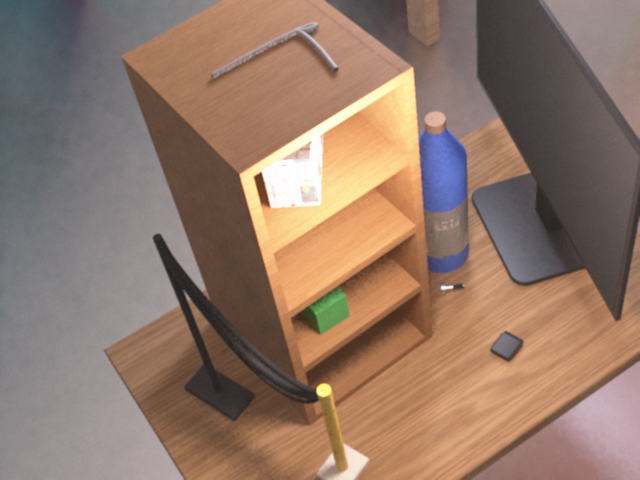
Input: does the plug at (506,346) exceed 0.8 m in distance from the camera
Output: yes
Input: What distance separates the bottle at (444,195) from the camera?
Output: It's roughly 1.51 m from the lens.
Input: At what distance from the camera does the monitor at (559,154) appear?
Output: About 1.47 m.
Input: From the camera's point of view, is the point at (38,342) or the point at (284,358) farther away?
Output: That's the point at (38,342).
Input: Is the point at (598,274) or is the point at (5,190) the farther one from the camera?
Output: That's the point at (5,190).
